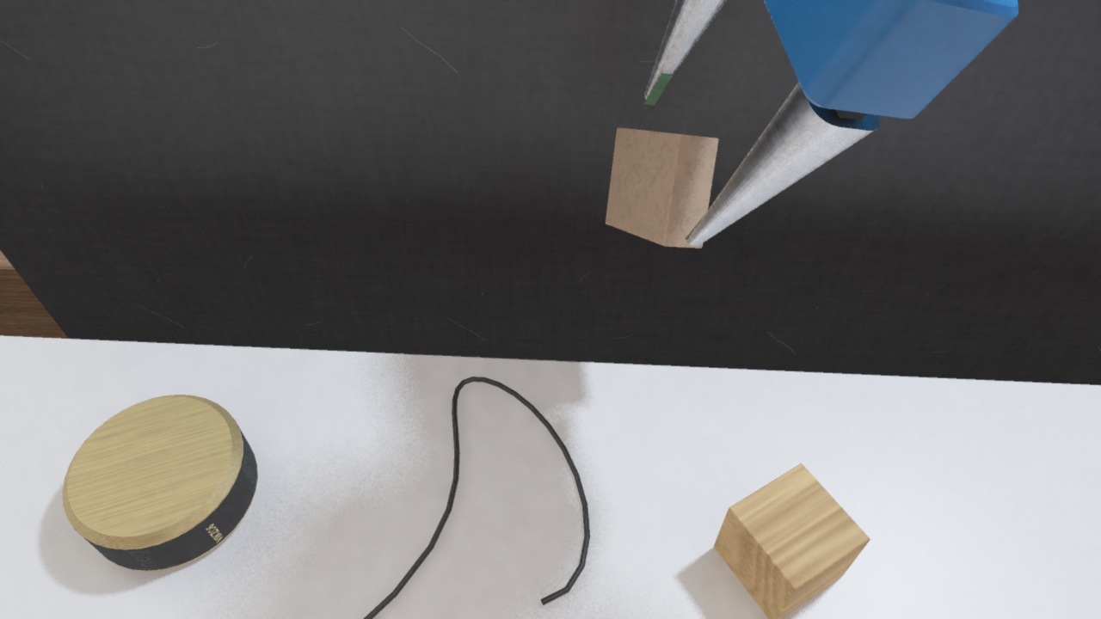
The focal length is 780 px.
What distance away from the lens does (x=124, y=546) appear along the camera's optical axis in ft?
1.185

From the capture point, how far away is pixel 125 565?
379mm

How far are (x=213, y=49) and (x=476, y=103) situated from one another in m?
0.152

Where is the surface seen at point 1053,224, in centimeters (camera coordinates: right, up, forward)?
(33.0, 5.6, 51.4)

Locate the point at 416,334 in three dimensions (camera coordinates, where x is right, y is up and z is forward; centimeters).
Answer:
(-11.0, -2.1, 64.5)

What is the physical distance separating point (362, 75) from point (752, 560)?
33.6 cm

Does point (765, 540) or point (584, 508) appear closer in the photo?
point (765, 540)

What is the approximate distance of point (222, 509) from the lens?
14.95 inches

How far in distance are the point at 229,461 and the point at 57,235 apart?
308 millimetres

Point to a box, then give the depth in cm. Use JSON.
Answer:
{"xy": [660, 184], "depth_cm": 38.3}

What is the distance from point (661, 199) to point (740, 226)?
0.168 m

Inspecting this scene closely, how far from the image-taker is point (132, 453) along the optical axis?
389mm

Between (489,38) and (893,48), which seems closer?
(893,48)

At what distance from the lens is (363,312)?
62.6 centimetres

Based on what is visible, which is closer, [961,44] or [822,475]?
[961,44]

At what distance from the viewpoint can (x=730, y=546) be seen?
0.375 meters

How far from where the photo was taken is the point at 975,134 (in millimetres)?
464

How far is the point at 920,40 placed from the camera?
24.3 cm
